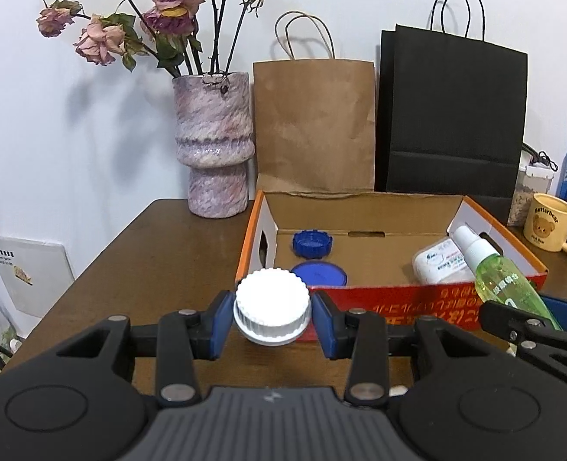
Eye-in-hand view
The z-distance from the camera to the spot at pixel column 414, row 183 is 0.493 m.
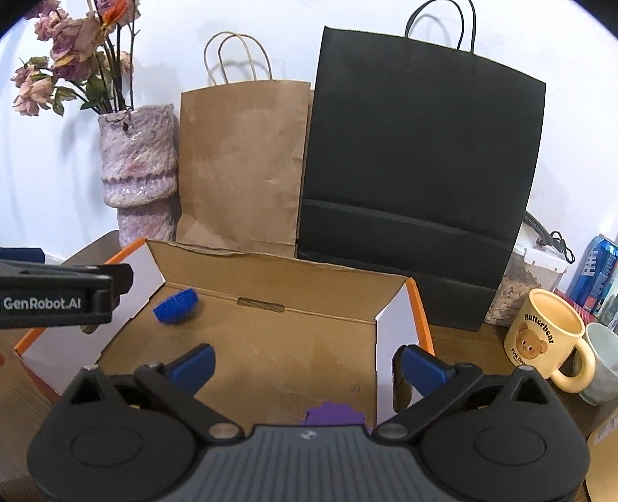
The z-distance from the camera to the spot at pixel column 290, row 170 is 0.343 m.
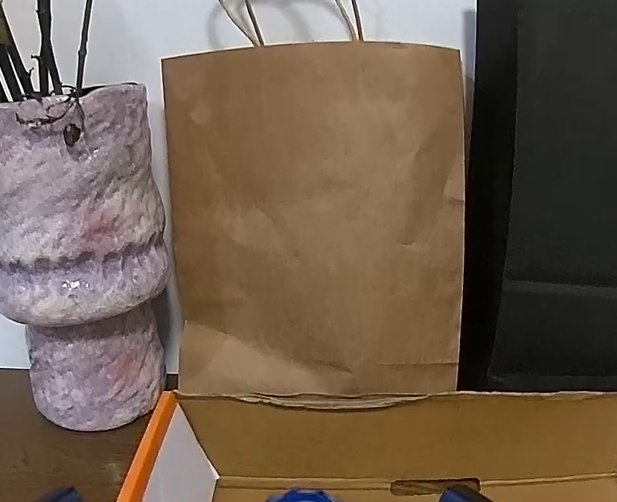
The z-distance from the camera to the spot at pixel column 111, row 448 is 0.359 m.
